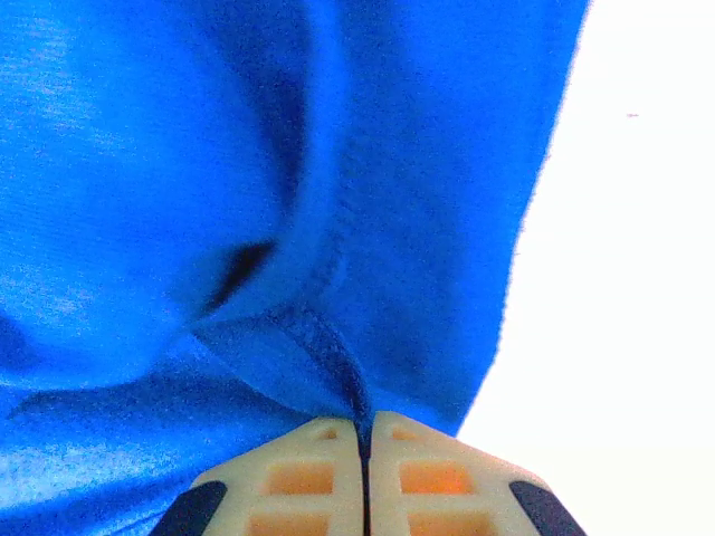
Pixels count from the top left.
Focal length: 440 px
Gripper pointing at the shirt at pixel column 223, row 168 with under 0.04 meters of offset from its axis? Return a boolean. False
Along the approach direction, how far must the gripper still advance to reach the shirt at pixel column 223, row 168? 0.014 meters.
